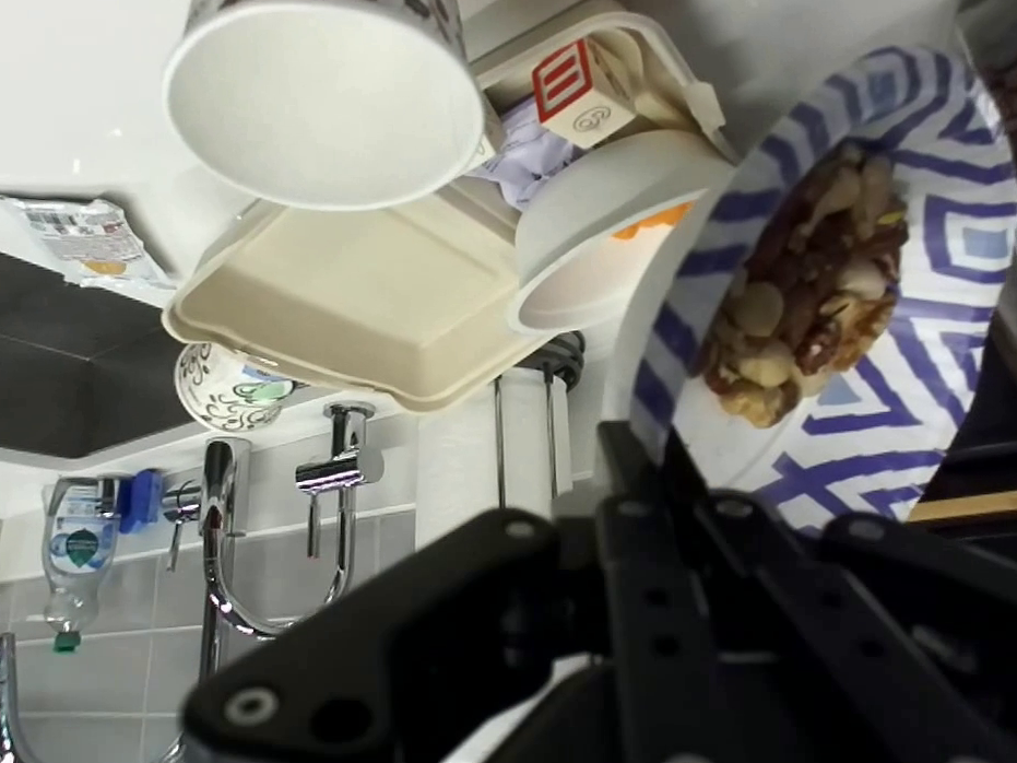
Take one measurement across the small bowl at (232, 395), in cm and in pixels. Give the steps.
Real size ≈ 8.2 cm
Edges: (176, 369), (276, 416)
Size in pixels = √((276 - 176)² + (416 - 369)²) = 110 px
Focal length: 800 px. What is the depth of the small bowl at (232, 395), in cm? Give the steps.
Depth = focal length × real size / size in pixels = 800 × 8.2 / 110 = 59.6 cm
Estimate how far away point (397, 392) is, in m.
0.600
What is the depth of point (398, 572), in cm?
10.9
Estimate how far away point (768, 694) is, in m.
0.090
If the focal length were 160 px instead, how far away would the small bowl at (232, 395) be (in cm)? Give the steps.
Depth = focal length × real size / size in pixels = 160 × 8.2 / 110 = 11.9 cm
